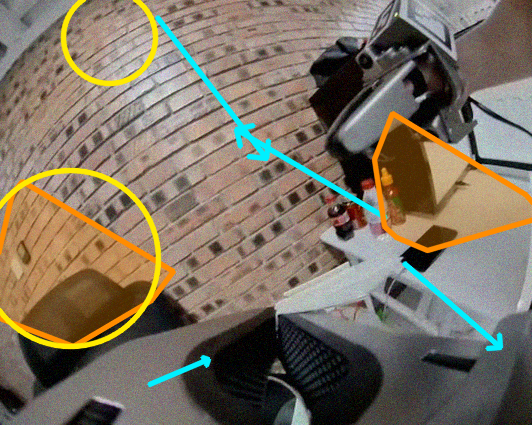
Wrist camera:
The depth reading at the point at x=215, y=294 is 541 mm.
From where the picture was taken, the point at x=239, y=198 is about 541 mm away.
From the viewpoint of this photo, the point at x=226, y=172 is 525 mm away.
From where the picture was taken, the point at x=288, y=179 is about 579 mm away.
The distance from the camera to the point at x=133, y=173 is 446 mm.
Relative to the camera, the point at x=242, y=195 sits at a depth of 543 mm.
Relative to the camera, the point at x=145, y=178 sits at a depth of 458 mm.
